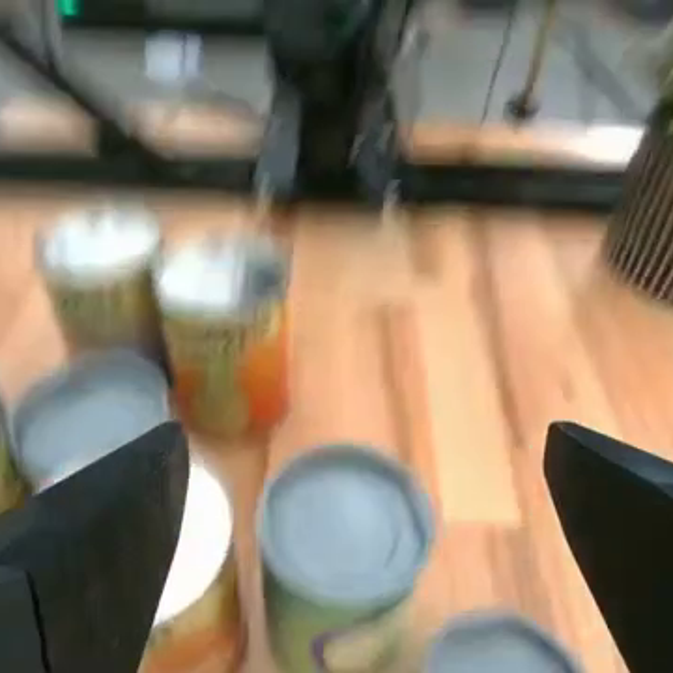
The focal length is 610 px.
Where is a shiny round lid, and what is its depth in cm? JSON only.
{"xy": [221, 273], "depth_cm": 29.8}
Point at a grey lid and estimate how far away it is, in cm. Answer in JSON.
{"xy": [346, 529], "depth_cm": 22.1}
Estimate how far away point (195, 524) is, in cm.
19.9
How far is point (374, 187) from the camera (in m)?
0.51
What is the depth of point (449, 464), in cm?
34.0
